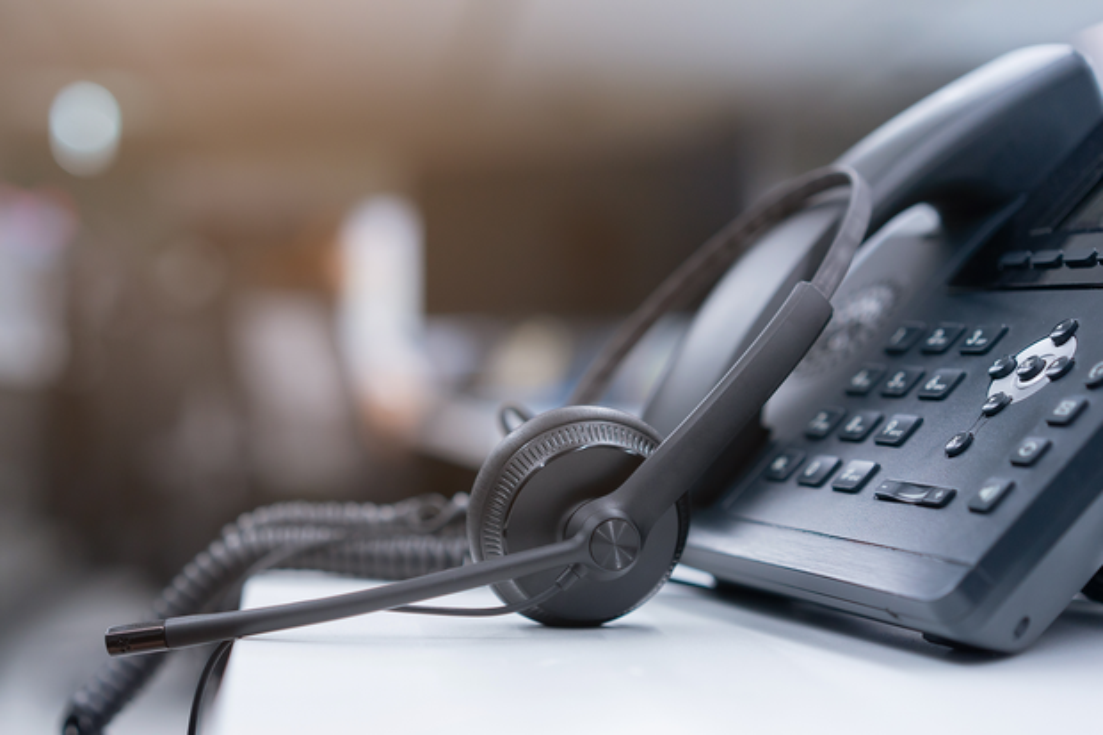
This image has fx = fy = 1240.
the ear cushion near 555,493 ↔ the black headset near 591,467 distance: 1.2 cm.
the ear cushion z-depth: 33.7 cm.
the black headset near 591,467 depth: 34.0 cm.
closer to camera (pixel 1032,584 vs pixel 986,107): Pixel 1032,584.
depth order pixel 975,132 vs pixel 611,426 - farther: Pixel 975,132.
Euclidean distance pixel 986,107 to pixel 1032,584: 20.9 cm.
